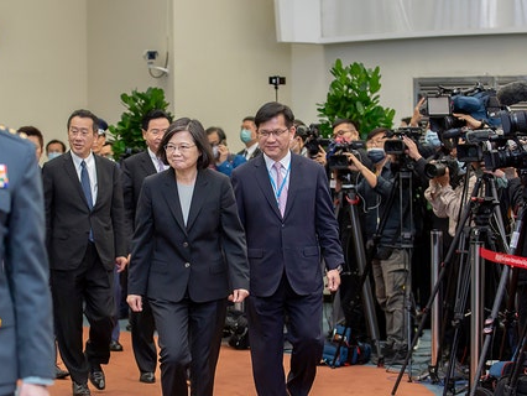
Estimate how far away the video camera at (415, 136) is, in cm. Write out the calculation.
Edge pixels: (383, 148), (435, 149)
True size ≈ 36.3 cm
Apparent size = √((435 − 383)² + (149 − 148)²) = 52 px
Focal length ≈ 1240 px
Distance = focal length × true size / apparent size = 1240 × 36.3 / 52 = 865.6 cm
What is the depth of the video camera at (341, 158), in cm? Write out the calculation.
Edge pixels: (327, 156), (362, 156)
True size ≈ 25.8 cm
Apparent size = 362 − 327 = 35 px
Distance = focal length × true size / apparent size = 1240 × 25.8 / 35 = 914.1 cm
